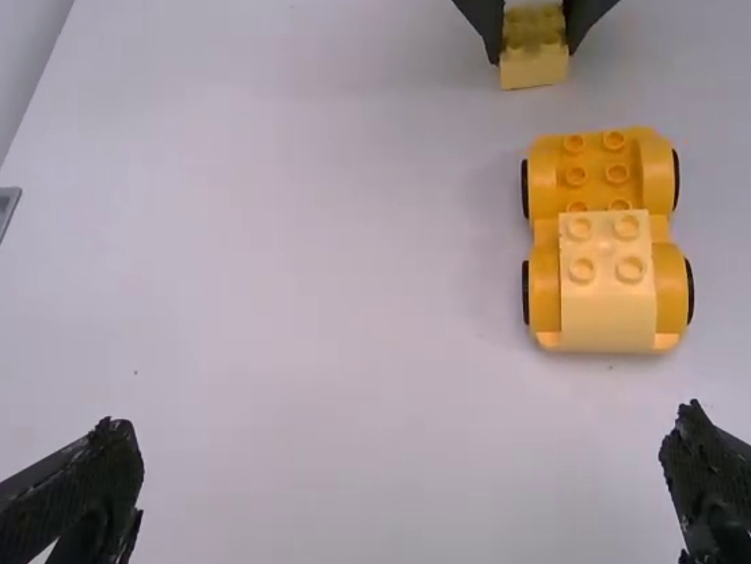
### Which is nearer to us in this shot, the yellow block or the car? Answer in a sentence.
From the camera's viewpoint, the closer of the yellow block and the car is the car.

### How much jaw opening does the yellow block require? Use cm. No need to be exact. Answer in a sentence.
The yellow block is roughly 3 centimetres across.

